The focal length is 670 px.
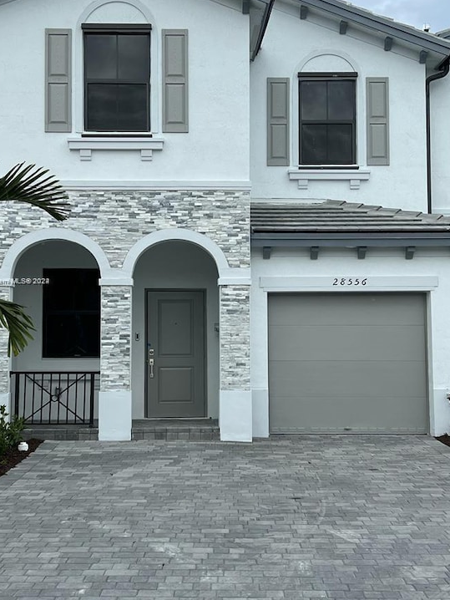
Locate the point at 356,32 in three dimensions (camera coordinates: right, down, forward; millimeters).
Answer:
(2551, -5208, 13039)

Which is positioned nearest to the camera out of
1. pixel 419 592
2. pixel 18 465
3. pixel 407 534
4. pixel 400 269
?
pixel 419 592

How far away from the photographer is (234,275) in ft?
36.7

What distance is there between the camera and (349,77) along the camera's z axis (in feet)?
42.9

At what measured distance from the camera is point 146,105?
1131 centimetres

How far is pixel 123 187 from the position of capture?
1112cm

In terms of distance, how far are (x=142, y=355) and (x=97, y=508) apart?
5100 mm

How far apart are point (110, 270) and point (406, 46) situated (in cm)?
717

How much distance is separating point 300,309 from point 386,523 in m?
5.22

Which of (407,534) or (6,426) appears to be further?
(6,426)

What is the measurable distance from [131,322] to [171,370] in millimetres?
1597

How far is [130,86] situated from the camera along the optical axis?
11307 mm

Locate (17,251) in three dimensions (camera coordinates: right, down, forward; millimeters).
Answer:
(-3420, -793, 11039)

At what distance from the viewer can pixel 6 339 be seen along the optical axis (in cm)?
1106

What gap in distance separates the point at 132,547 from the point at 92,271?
7.15m

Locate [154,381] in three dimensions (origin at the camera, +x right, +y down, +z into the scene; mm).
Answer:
(-1316, 1507, 12504)

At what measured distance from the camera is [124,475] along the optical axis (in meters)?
9.01

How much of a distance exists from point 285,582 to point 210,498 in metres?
2.51

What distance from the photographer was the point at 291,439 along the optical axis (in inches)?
447

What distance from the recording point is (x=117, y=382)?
11.0 m

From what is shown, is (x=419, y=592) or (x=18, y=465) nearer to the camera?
(x=419, y=592)

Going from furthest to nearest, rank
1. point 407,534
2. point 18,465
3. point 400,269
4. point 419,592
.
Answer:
point 400,269, point 18,465, point 407,534, point 419,592
